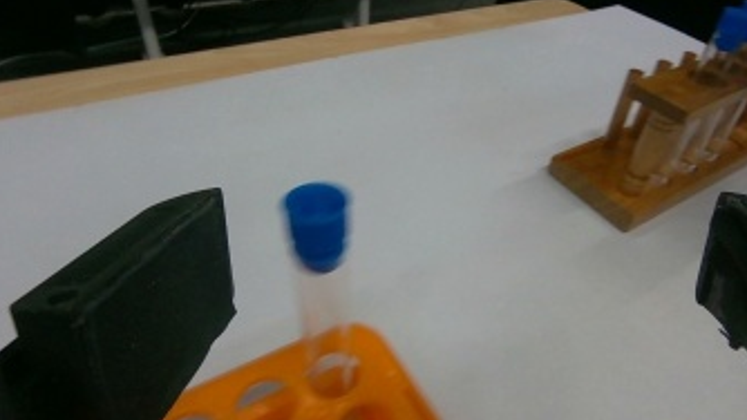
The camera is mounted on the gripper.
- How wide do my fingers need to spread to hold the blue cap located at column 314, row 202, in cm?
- Looks like 1.3 centimeters.
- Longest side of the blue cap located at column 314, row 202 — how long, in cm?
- 2.2 centimeters, roughly.
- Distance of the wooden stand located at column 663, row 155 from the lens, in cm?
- Approximately 28.1 centimeters.
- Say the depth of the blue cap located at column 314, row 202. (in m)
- The blue cap located at column 314, row 202 sits about 0.121 meters away.
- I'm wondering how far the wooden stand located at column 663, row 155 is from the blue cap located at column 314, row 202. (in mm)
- About 233 millimeters.
